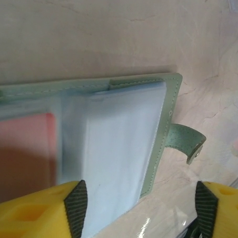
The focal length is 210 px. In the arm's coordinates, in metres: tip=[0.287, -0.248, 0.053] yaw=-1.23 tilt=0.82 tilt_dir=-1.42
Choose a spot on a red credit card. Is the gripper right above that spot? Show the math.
Red credit card: pixel (13, 155)
Going straight down, the gripper lands at: (103, 161)
Offset right in the image ≈ -0.034 m
Offset up in the image ≈ 0.027 m
Image right, in the arm's axes = (cos(yaw), sin(yaw)) = (cos(-1.23), sin(-1.23)) = (0.334, -0.942)
Image up, in the arm's axes = (-sin(yaw), cos(yaw)) = (0.942, 0.334)
Move = offset right × image right + offset up × image up = -0.034 × (0.334, -0.942) + 0.027 × (0.942, 0.334) = (0.014, 0.041) m
Target = tip + move = (0.287, -0.248) + (0.014, 0.041) = (0.301, -0.207) m
Length of the move = √(0.014² + 0.041²) = 0.043 m
Lined up (within 0.02 m)? 0.043 ≥ 0.02, so no
